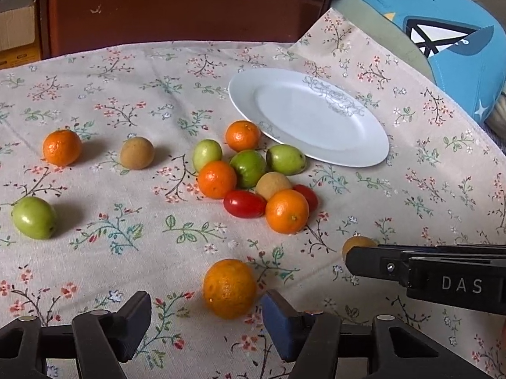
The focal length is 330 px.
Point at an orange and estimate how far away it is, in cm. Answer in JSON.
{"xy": [230, 289], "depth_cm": 17.9}
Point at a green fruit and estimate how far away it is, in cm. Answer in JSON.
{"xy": [34, 218], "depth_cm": 19.5}
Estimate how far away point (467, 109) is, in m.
0.309
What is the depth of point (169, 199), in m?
0.254
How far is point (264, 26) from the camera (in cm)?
46.2
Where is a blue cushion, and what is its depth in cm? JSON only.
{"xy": [440, 30], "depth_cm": 30.3}
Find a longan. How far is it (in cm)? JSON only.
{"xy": [137, 152], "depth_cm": 25.5}
